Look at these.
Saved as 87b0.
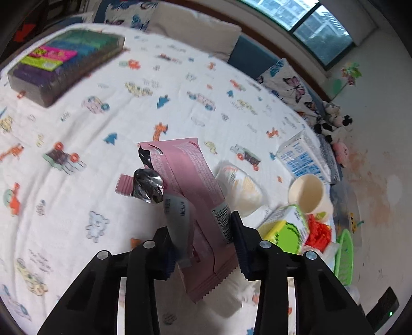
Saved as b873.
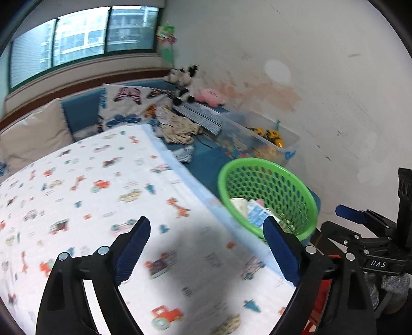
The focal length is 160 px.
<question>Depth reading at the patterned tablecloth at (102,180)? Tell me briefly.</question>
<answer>That's 30.8 cm.</answer>
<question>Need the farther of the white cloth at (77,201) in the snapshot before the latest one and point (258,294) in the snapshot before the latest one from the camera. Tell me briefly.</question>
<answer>The more distant is point (258,294) in the snapshot before the latest one.</answer>
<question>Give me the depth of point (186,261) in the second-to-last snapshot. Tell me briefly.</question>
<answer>9.0 cm or so.</answer>
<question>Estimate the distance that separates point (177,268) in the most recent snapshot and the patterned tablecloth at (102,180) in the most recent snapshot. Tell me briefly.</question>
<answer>Roughly 25.2 cm.</answer>
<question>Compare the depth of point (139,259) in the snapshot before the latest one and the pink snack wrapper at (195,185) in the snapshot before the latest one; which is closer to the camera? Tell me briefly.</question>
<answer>Closer: point (139,259) in the snapshot before the latest one</answer>
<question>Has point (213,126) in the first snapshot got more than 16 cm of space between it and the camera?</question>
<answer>Yes.</answer>
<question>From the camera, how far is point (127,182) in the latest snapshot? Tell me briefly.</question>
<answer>Approximately 31.8 cm.</answer>
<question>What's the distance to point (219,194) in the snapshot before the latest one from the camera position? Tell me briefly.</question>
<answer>It's about 11.2 cm away.</answer>
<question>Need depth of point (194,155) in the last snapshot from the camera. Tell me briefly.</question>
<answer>That's 94.6 cm.</answer>
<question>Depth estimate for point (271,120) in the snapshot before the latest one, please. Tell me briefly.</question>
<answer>About 33.4 cm from the camera.</answer>
